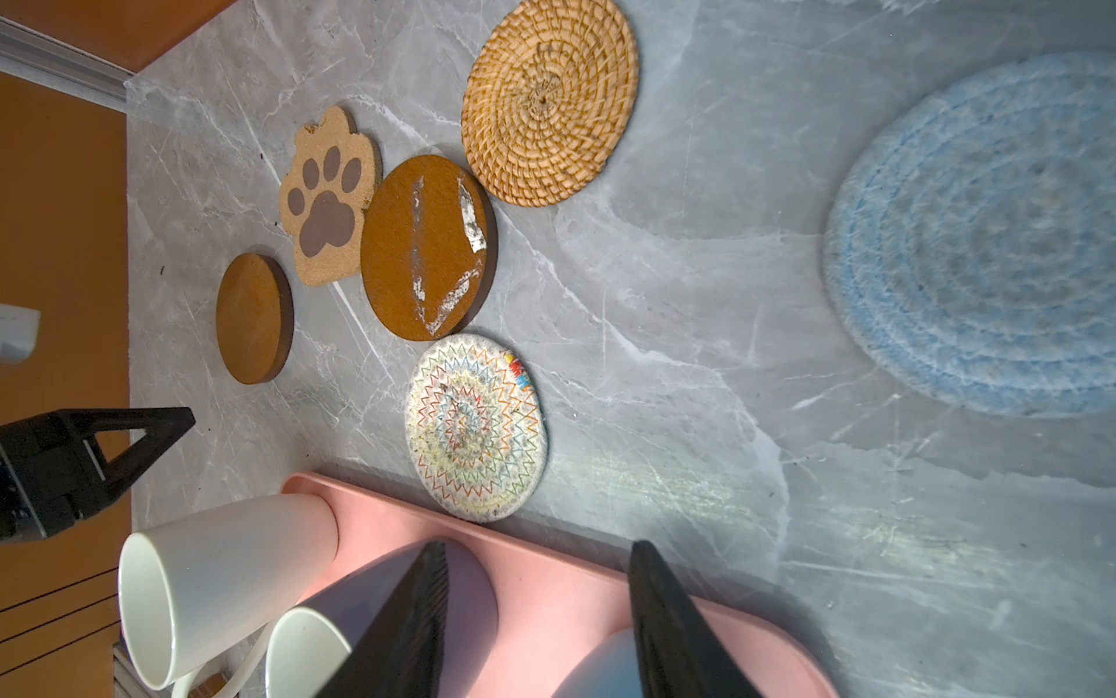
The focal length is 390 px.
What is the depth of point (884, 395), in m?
0.149
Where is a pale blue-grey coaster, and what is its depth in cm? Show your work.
Position in the image: (978, 242)
Opposite edges: (969, 77), (969, 408)
Size in the image = 408 - 77 = 331 px
Real size ~ 10.7 cm
Depth = focal length * real size / size in the image = 390 * 10.7 / 331 = 12.6 cm
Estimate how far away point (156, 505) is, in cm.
47.6
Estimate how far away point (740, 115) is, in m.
0.170
